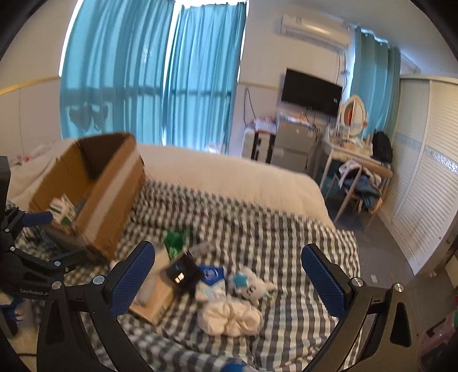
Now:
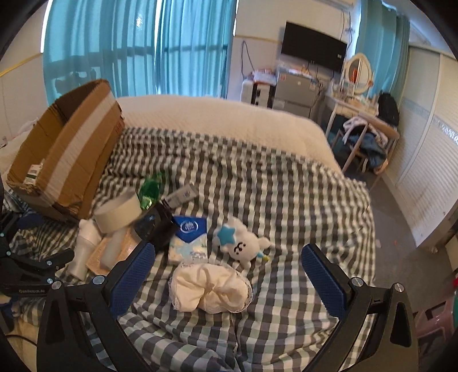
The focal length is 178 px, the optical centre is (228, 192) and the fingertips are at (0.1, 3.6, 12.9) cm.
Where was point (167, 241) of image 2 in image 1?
[193, 284]
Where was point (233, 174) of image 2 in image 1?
[243, 231]
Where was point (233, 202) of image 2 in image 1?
[243, 255]
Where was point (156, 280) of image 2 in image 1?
[184, 314]
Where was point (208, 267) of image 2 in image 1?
[231, 303]
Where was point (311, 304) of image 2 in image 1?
[307, 327]
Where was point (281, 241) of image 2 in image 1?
[282, 284]
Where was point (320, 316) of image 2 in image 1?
[314, 335]
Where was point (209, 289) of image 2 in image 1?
[231, 318]
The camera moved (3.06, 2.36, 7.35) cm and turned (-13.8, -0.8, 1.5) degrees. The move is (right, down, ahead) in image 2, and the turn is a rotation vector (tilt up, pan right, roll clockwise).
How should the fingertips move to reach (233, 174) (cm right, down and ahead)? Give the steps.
Match in image 1: (243, 231)
Lens distortion: small
Corrected for the turn = (243, 231) rotated by (13.8, 0.8, -1.5) degrees = (246, 187)
Parallax in x = 246 - 233 = 13 px
Pixels from centre = 246 - 228 = 18 px
Depth = (focal length * move right - pixels from centre * move ahead) / parallax = (178 * 3.06 - 18 * 7.35) / 13 = (544.68 - 132.3) / 13 = 412.38 / 13 = 31.7 cm
Right of the camera = (x - centre x) * depth / focal length = (233 - 228) * 31.7 / 178 = 0.9 cm
Down from the camera = (y - centre y) * depth / focal length = (174 - 192) * 31.7 / 178 = -3.2 cm
From the fingertips = (right, down, depth) - fingertips = (0.9, -3.2, 31.7) - (0.1, 3.6, 12.9) = (0.8, -6.8, 18.8) cm
Would the fingertips close on that exact spot? no
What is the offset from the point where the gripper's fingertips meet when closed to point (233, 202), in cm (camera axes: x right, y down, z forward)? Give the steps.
Match in image 1: (243, 255)
Lens distortion: too large to triangulate
Depth by eye: about 29.2 cm
Right of the camera: about 0.7 cm
Down from the camera: about 1.8 cm
From the fingertips = (right, down, depth) - fingertips = (0.7, 1.8, 29.2) - (0.1, 3.6, 12.9) = (0.6, -1.8, 16.3) cm
Would the fingertips close on that exact spot? no
